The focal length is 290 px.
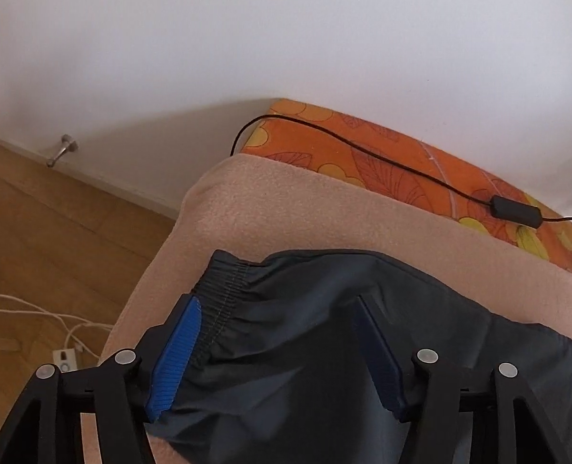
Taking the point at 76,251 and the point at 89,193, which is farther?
the point at 89,193

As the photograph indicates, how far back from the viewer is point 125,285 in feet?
1.61

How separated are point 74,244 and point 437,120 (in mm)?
672

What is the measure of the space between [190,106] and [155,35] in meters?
0.10

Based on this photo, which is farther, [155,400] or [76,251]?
[76,251]

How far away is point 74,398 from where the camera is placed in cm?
5.7

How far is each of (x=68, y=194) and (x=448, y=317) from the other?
2.502 feet

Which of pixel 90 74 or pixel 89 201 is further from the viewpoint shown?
pixel 89 201

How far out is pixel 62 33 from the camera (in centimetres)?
24.7

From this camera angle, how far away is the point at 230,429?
0.380 ft

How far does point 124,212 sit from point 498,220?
2.129 ft

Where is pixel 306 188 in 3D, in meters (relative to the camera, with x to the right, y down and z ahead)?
(0.015, -0.032, 0.216)

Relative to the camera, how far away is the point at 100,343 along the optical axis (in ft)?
1.40

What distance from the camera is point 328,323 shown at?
5.98 inches

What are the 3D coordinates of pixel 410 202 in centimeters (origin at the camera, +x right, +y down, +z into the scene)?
(10.2, -2.3, 22.5)

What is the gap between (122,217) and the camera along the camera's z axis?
1.844 feet

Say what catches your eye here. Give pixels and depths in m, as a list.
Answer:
- orange sheet [398,182]: 0.235 m

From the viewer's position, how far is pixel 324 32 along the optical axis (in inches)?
8.24
